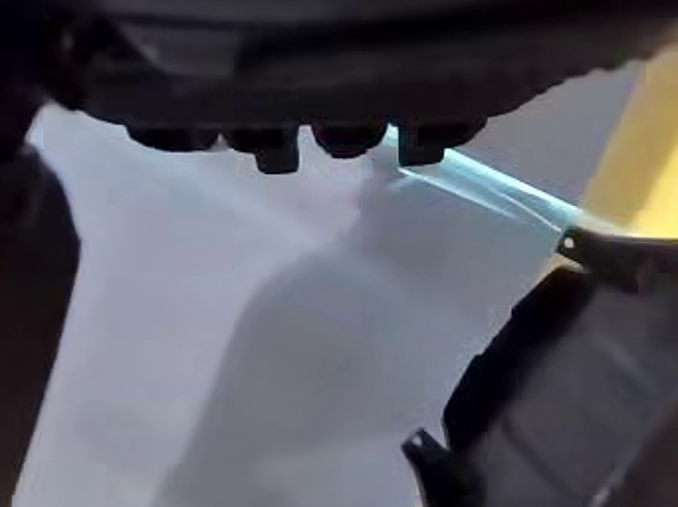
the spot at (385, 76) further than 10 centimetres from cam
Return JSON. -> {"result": false}
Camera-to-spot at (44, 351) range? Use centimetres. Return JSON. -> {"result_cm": 6.9}
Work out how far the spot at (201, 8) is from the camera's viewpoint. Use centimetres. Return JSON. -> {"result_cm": 5.2}
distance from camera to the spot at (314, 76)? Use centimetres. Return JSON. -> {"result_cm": 6.5}
